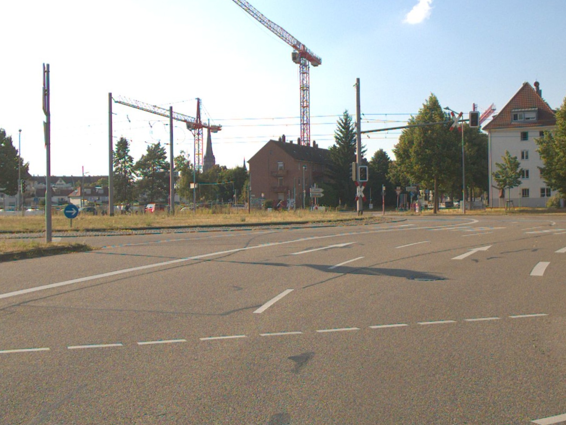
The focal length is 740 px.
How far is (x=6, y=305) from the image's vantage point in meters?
10.6

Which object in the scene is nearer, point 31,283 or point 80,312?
point 80,312

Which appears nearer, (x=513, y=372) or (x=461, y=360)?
(x=513, y=372)

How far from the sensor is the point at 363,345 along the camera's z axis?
7851mm

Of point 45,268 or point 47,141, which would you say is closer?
point 45,268

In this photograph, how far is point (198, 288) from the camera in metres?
12.7

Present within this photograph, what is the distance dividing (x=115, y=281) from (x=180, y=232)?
1626cm

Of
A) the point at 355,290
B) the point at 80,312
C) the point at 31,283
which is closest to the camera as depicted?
the point at 80,312

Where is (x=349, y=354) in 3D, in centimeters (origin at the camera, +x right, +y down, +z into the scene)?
(66, 134, 740)

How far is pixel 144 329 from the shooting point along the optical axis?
28.9 ft

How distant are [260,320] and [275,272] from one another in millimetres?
5967

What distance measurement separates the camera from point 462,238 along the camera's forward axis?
83.0 ft

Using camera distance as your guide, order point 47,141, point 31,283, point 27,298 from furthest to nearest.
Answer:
point 47,141, point 31,283, point 27,298

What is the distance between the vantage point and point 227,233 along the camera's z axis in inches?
1165

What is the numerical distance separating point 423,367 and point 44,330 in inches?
176

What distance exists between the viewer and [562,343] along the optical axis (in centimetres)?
796

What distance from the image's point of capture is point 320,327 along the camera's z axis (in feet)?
29.3

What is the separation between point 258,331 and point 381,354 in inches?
71.1

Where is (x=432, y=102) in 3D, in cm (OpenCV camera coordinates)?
(1608, -1130, 7931)

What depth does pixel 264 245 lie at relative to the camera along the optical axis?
76.9 ft

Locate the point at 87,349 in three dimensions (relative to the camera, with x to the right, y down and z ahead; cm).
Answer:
(-196, 132, 750)

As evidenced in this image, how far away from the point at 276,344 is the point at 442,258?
11.1 metres

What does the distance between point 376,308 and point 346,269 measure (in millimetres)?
5556
